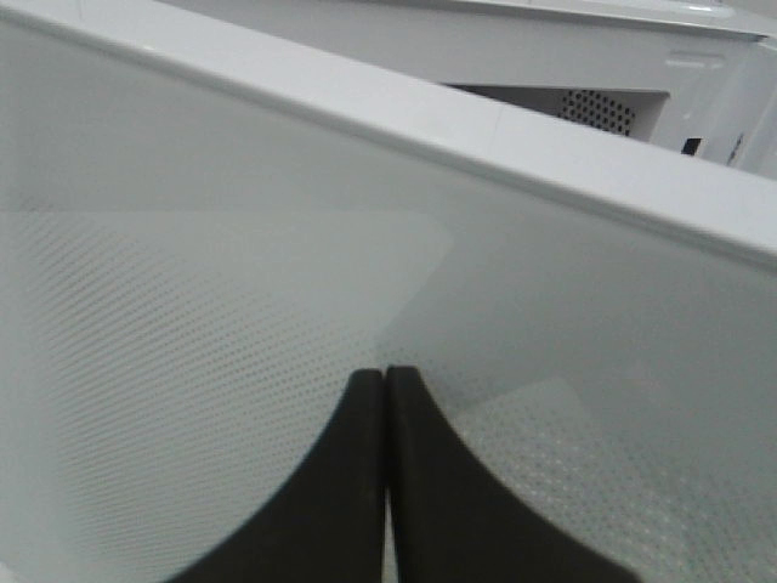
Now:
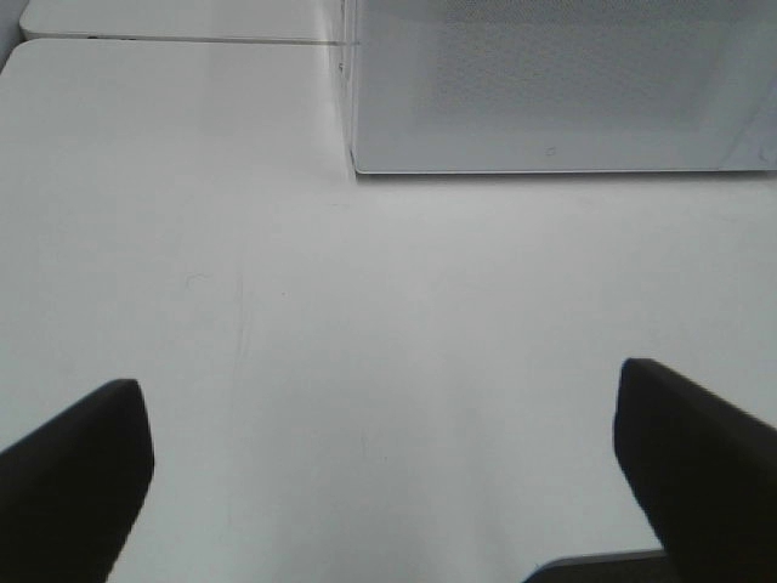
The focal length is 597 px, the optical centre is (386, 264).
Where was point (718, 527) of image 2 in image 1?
on the gripper
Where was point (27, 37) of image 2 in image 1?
out of view
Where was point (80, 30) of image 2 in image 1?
out of view
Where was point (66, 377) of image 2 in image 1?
out of view
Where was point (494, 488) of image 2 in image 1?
out of view
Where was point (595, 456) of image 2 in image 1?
out of view
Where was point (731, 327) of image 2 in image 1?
out of view
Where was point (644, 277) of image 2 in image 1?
out of view
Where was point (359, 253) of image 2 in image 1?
out of view
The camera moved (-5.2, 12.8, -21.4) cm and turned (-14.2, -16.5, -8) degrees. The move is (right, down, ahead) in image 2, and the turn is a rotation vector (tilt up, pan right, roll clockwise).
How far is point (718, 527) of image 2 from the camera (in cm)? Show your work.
Same point in image 1: it moves with the camera, so can't triangulate
Depth ≈ 9.1 cm
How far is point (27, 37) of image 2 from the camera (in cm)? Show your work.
Same point in image 1: out of view, so can't triangulate
Depth ≈ 68.4 cm
